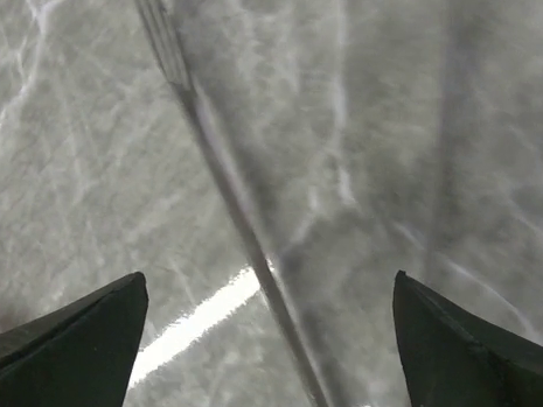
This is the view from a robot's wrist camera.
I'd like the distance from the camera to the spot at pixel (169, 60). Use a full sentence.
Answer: The camera is separated from the spot at pixel (169, 60) by 24.2 centimetres.
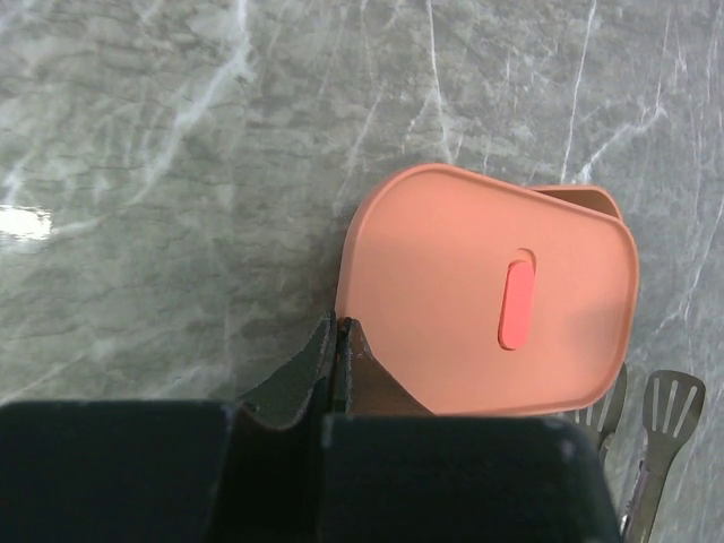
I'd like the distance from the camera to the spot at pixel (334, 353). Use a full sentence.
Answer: The camera is separated from the spot at pixel (334, 353) by 11.0 centimetres.
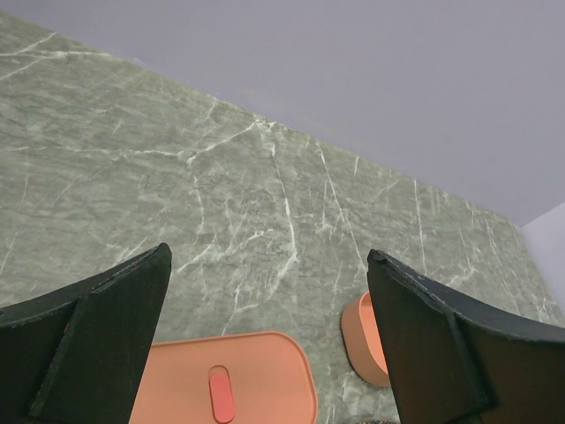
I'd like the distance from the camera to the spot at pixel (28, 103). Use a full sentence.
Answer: The camera is separated from the spot at pixel (28, 103) by 37.9 centimetres.
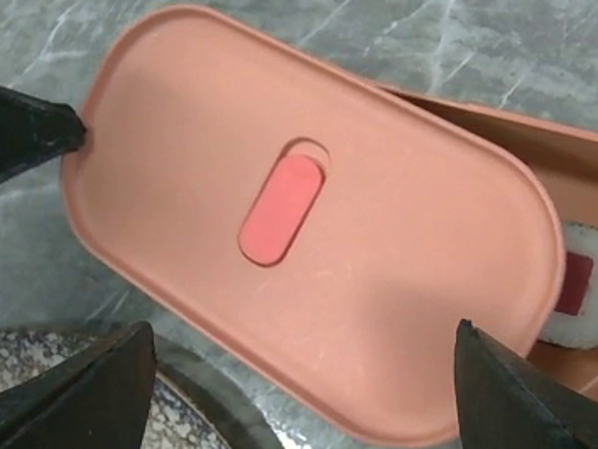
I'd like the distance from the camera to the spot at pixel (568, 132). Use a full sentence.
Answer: The camera is separated from the spot at pixel (568, 132) by 21.7 centimetres.
